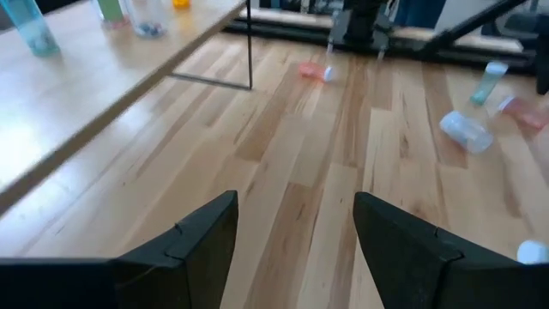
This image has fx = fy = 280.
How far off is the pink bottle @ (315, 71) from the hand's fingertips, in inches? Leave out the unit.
17.7
